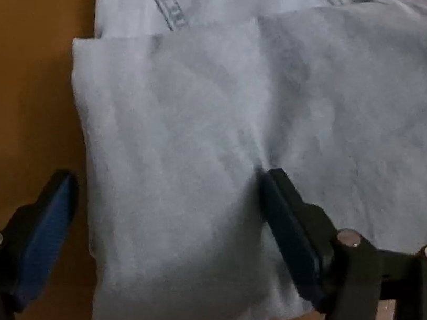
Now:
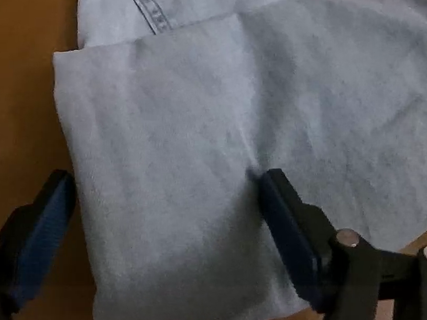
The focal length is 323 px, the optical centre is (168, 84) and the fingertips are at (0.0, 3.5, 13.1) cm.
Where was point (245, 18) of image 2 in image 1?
[264, 23]
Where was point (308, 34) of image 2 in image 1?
[325, 43]
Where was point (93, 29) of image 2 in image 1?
[110, 22]
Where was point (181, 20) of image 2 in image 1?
[199, 20]
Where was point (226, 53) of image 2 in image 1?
[243, 54]
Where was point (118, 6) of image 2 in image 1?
[137, 2]
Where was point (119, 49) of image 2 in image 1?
[138, 41]
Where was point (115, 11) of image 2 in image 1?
[133, 6]
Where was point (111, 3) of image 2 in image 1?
out of view
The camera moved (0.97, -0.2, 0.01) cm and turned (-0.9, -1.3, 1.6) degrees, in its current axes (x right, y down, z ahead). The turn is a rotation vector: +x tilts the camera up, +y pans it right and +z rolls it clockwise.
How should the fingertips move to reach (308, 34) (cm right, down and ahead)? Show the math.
Same point in image 1: (325, 43)
Lens distortion: too large to triangulate
Estimated depth ≈ 13.7 cm
Right of the camera ≈ 6.4 cm
Down from the camera ≈ -2.3 cm
From the fingertips = (right, down, depth) - fingertips = (6.4, -2.3, 13.7) - (0.0, 3.5, 13.1) = (6.4, -5.8, 0.6) cm
Would closing now pinch that exact spot? no
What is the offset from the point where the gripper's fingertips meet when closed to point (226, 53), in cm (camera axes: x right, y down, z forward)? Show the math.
Same point in image 1: (243, 54)
Lens distortion: small
Without the rotation = (243, 54) rotated by (0.9, 1.3, -1.6) degrees = (250, 46)
Parallax in x = 250 - 226 = 24 px
Pixels from centre = 250 - 168 = 82 px
Depth = (focal length * move right - pixels from centre * move ahead) / parallax = (323 * 0.97 - 82 * 0.01) / 24 = (313.31 - 0.82) / 24 = 312.49 / 24 = 13.0 cm
Right of the camera = (x - centre x) * depth / focal length = (226 - 168) * 13.0 / 323 = 2.3 cm
Down from the camera = (y - centre y) * depth / focal length = (53 - 84) * 13.0 / 323 = -1.2 cm
From the fingertips = (right, down, depth) - fingertips = (2.3, -1.2, 13.0) - (0.0, 3.5, 13.1) = (2.3, -4.7, -0.1) cm
Would closing now pinch that exact spot? no
